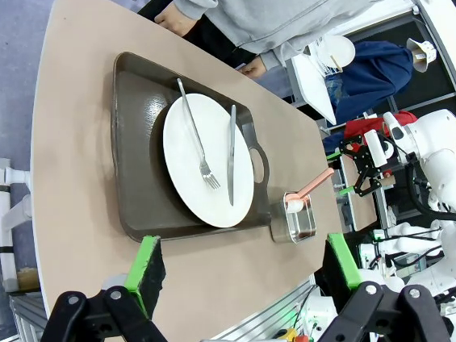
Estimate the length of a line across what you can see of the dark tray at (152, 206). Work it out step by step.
True span ≈ 28.0 cm
Edges: (181, 75), (198, 235)
Apparent span = √((198 − 181)² + (235 − 75)²) = 161 px
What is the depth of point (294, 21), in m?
0.730
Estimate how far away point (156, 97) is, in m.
0.479
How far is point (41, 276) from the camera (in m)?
0.250
